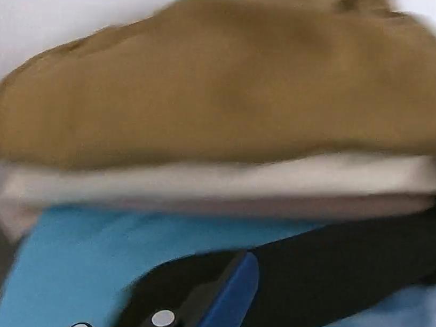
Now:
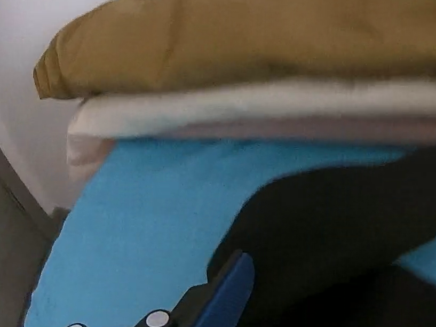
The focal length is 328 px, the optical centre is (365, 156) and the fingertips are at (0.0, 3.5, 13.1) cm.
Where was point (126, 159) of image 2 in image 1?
[52, 226]
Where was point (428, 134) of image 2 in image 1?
[332, 211]
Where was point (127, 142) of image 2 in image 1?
[51, 208]
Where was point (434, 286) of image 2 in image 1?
out of view
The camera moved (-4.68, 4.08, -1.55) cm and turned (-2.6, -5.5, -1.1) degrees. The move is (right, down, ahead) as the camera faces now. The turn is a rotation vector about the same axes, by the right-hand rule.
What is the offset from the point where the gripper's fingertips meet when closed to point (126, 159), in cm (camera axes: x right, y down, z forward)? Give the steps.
Match in image 1: (52, 226)
Lens distortion: too large to triangulate
Estimated depth ~ 20.8 cm
Right of the camera ~ -18.8 cm
Down from the camera ~ 0.3 cm
Offset = (right, down, depth) - fingertips = (-18.8, 0.3, 20.8) - (0.0, 3.5, 13.1) = (-18.8, -3.2, 7.7) cm
Would closing now pinch that exact spot? no
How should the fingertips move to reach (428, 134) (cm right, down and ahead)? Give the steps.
Match in image 1: (332, 211)
Lens distortion: small
Without the rotation = (332, 211) rotated by (2.6, 5.5, 1.1) degrees = (363, 195)
Parallax in x = 363 - 428 = -65 px
Pixels from centre = 363 - 365 = -2 px
Depth = (focal length * move right - pixels from centre * move ahead) / parallax = (328 * (-4.68) - (-2) * (-1.55)) / (-65) = (-1535.04 - 3.1) / (-65) = -1538.14 / (-65) = 23.7 cm
Right of the camera = (x - centre x) * depth / focal length = (428 - 365) * 23.7 / 328 = 4.6 cm
Down from the camera = (y - centre y) * depth / focal length = (134 - 156) * 23.7 / 328 = -1.6 cm
Offset = (right, down, depth) - fingertips = (4.6, -1.6, 23.7) - (0.0, 3.5, 13.1) = (4.6, -5.1, 10.6) cm
Would closing now pinch that exact spot? no
